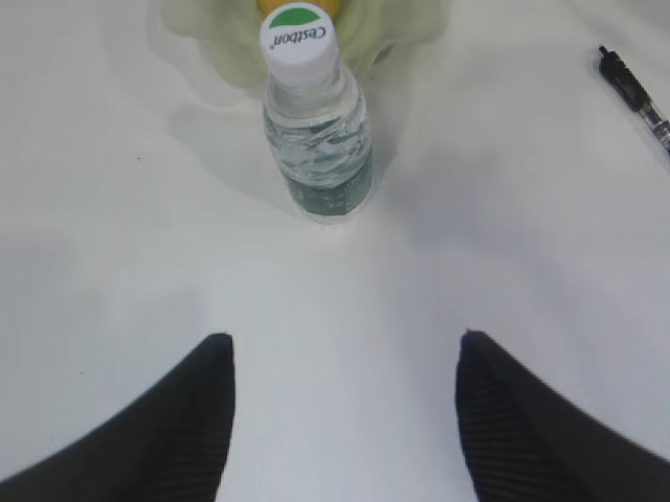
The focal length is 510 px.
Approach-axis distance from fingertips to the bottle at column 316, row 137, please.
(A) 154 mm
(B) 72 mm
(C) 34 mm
A
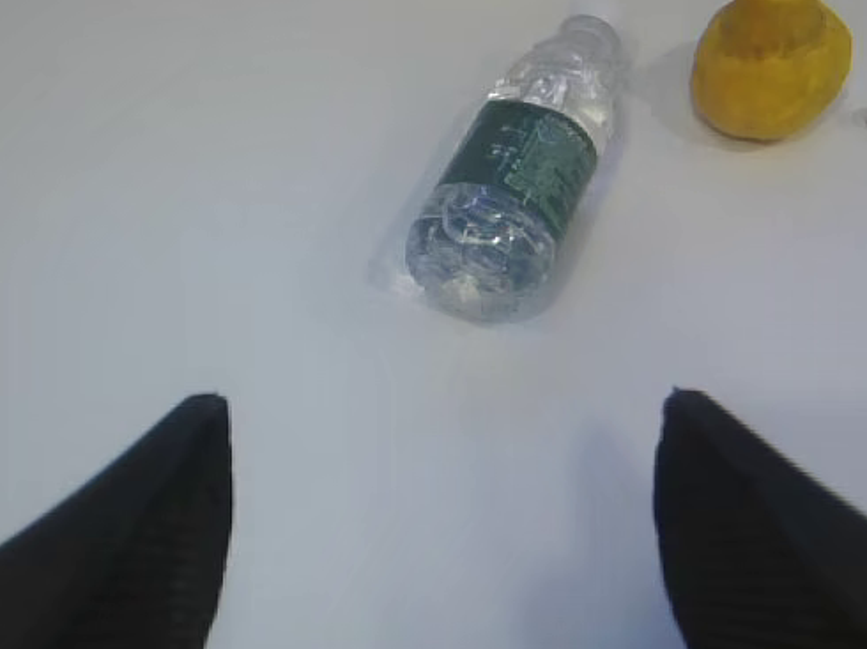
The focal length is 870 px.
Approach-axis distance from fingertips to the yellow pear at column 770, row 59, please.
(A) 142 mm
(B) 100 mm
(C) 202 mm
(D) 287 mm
D
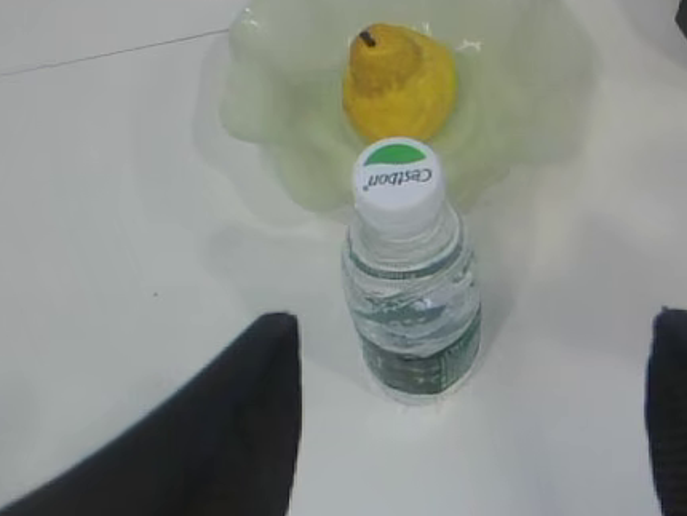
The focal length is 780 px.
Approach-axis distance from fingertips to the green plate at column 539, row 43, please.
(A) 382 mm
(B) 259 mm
A
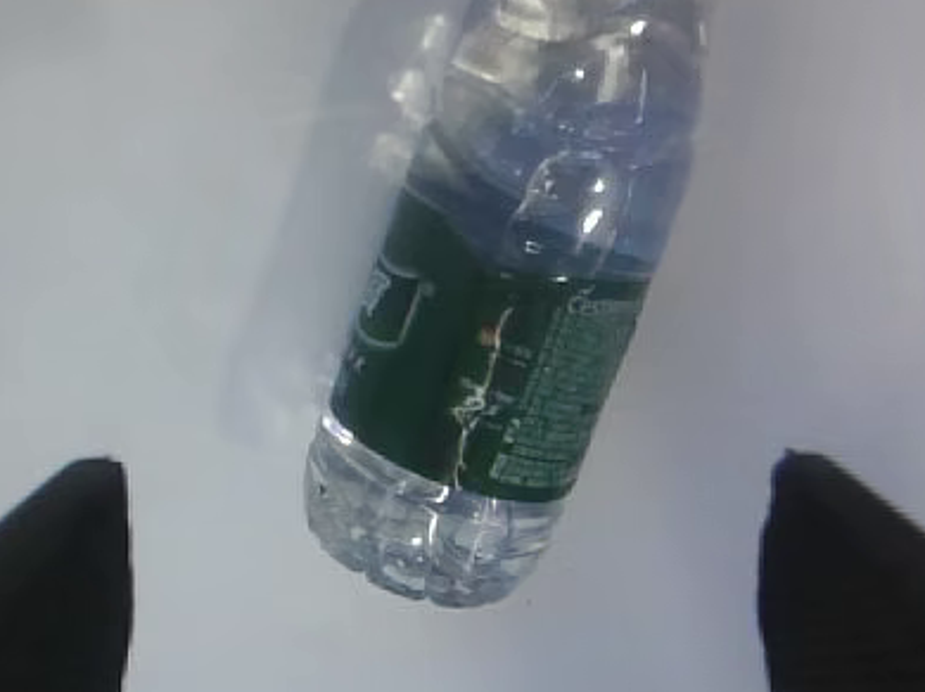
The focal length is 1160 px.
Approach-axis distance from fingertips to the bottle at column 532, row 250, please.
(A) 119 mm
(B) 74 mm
A
